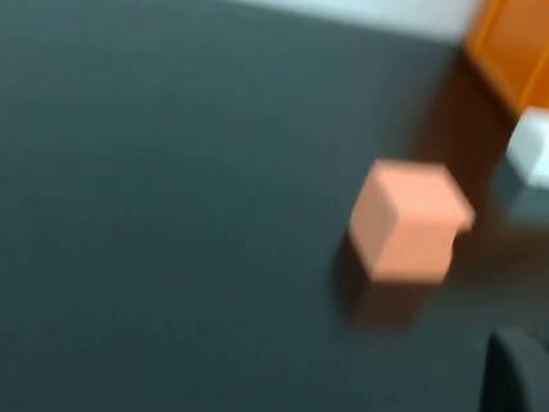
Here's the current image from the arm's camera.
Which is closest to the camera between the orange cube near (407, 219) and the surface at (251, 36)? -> The orange cube near (407, 219)
